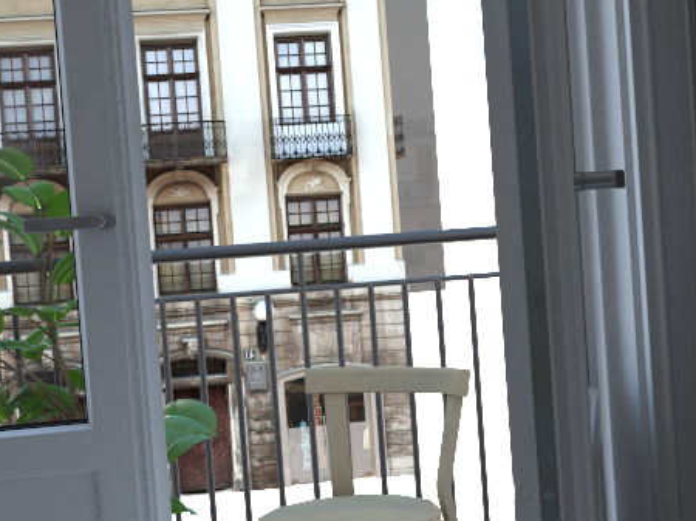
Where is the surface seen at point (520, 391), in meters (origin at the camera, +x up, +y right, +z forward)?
(-0.12, 0.16, 1.29)

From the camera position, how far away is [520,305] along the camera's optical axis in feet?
4.23

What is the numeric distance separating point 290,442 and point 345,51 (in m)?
6.99

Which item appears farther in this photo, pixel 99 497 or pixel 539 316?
pixel 99 497

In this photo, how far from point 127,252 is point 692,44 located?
76 centimetres

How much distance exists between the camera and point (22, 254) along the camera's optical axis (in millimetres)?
1745

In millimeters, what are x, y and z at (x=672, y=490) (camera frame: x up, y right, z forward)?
(-288, 405, 1706)

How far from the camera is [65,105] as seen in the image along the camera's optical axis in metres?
1.74

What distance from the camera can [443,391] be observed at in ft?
9.58

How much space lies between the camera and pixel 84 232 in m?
1.74

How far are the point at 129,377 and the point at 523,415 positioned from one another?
641mm

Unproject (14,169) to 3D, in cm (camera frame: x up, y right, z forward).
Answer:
(12, -42, 174)

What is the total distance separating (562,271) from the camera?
49.5 inches

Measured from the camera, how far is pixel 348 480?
3.03m

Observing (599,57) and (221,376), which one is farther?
(221,376)

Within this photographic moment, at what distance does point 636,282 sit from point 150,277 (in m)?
0.63

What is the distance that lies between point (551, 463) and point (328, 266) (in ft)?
76.2

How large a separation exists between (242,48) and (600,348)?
22.5 metres

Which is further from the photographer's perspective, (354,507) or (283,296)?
(283,296)

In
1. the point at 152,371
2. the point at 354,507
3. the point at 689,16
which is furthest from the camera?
the point at 354,507

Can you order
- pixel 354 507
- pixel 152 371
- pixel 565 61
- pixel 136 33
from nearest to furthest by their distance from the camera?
pixel 565 61
pixel 152 371
pixel 354 507
pixel 136 33

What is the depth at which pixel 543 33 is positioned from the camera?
4.14ft

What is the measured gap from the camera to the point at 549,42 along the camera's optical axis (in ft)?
4.11
